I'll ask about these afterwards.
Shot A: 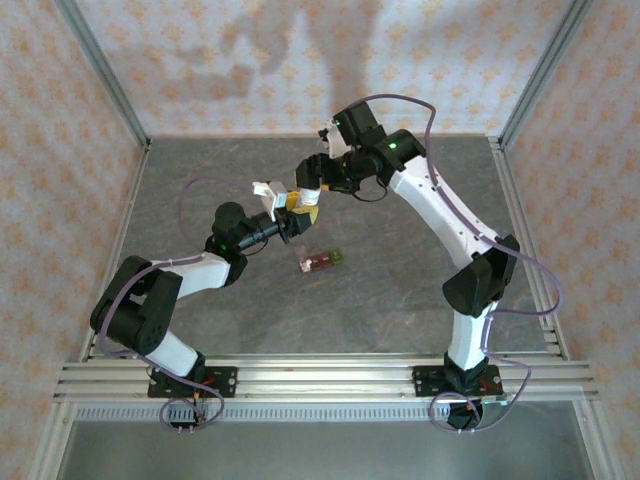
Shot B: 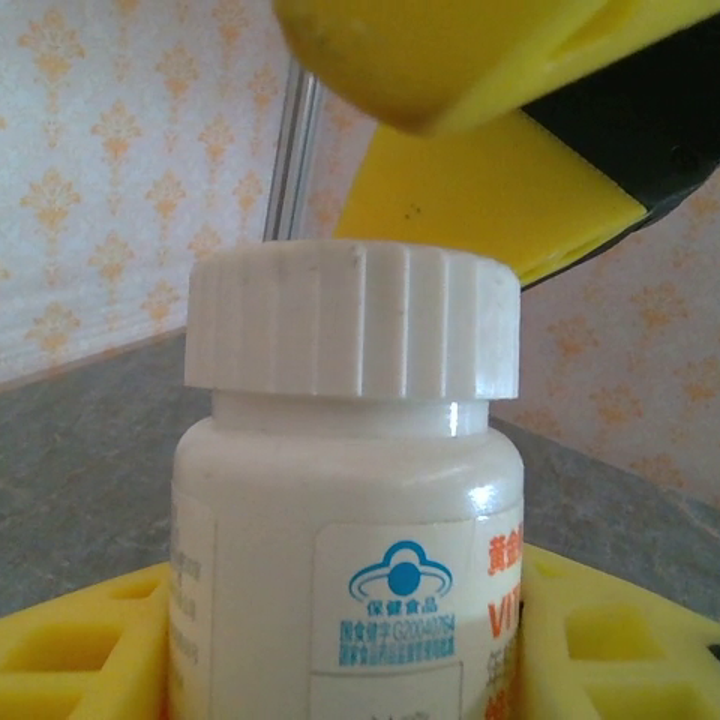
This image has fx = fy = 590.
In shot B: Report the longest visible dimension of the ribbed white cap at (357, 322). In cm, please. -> 3.8cm, roughly.
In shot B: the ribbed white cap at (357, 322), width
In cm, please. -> Looks like 1.5cm.
